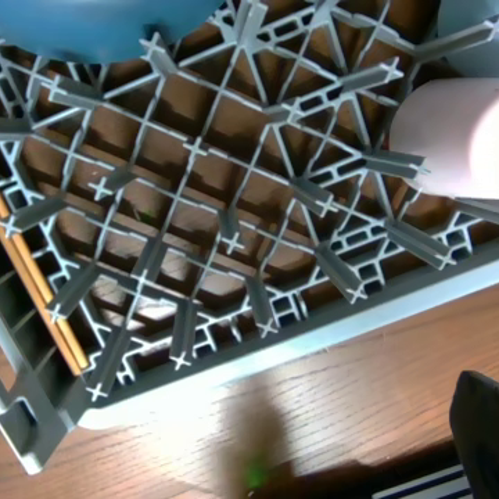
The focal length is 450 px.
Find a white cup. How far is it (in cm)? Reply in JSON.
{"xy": [494, 129], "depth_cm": 21.4}
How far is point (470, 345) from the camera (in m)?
0.365
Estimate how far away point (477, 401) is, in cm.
8.5
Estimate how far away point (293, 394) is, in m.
0.370
